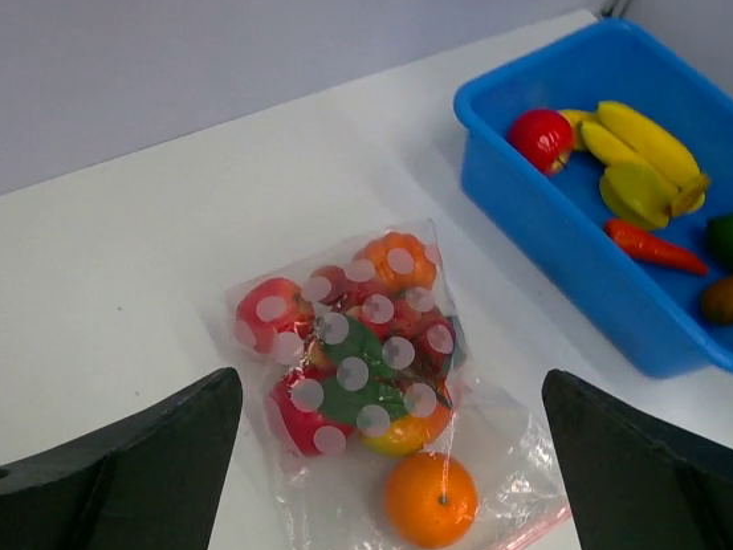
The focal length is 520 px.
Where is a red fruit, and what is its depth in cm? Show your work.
Pixel: (542, 137)
Endpoints: (523, 115), (567, 159)
Size in the image = sqrt((567 - 523)^2 + (159 - 115)^2) = 62 px
Actual size: about 7.5 cm
Distance = focal length * actual size / size in the image = 520 * 7.5 / 62 = 62.9 cm
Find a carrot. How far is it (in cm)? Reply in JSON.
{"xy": [655, 248], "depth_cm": 59.5}
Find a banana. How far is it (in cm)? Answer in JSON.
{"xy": [647, 133], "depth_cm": 62.9}
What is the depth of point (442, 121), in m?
0.685
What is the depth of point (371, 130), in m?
0.659
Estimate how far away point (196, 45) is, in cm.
53.2
